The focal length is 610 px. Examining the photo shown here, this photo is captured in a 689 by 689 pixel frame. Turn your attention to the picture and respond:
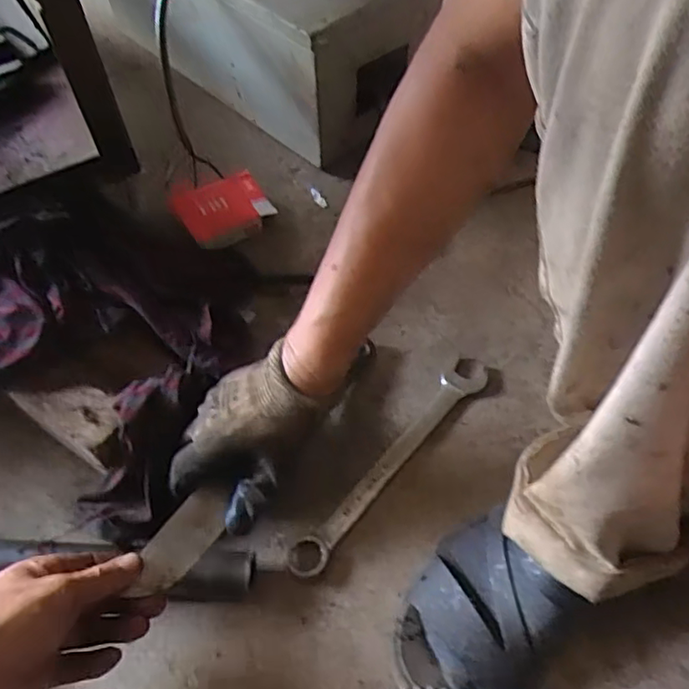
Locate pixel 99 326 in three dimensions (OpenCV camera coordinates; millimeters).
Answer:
(-202, -15, 501)

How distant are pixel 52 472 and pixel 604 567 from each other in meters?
0.436

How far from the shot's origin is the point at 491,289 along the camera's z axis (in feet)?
2.134

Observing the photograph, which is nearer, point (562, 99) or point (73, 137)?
point (562, 99)

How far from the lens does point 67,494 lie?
0.514 meters

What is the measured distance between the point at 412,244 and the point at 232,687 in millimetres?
339

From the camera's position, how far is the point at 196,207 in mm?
677

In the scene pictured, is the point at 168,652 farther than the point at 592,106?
Yes

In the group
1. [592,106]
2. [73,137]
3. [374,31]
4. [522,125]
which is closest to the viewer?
[592,106]

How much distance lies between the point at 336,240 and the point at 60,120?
1.139 feet

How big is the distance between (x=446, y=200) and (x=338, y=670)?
0.341 m

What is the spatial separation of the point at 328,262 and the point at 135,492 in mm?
240

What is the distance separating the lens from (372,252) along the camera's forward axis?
404 millimetres

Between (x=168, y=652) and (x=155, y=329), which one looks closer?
(x=168, y=652)

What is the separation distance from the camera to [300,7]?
66.3 cm

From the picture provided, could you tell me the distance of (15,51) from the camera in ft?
2.085

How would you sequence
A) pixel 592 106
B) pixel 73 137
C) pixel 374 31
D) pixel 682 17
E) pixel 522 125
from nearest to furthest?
pixel 682 17 → pixel 592 106 → pixel 522 125 → pixel 73 137 → pixel 374 31

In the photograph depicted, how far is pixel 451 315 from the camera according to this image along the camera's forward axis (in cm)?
62.7

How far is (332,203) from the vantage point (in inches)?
28.00

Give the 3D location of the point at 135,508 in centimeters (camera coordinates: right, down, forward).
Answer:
(-16.4, 12.9, 47.7)

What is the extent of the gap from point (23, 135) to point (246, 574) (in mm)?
453

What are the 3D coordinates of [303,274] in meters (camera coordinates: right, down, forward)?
(-0.044, -0.075, 0.650)

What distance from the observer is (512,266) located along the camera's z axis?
66.6 centimetres
